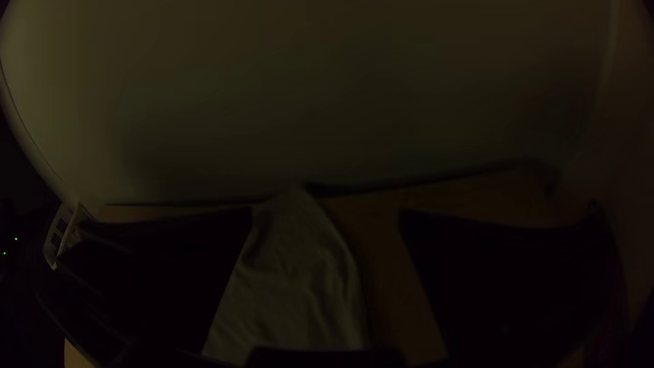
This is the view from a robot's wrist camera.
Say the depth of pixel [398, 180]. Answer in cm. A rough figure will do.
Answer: 40
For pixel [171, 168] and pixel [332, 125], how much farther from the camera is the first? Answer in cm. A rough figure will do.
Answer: 7
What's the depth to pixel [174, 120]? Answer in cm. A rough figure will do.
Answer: 31
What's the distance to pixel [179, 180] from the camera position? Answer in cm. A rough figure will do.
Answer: 41
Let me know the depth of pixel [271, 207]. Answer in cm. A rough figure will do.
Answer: 39
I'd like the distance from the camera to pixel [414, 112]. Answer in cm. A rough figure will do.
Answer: 30
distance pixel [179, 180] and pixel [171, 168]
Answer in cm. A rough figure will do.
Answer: 3
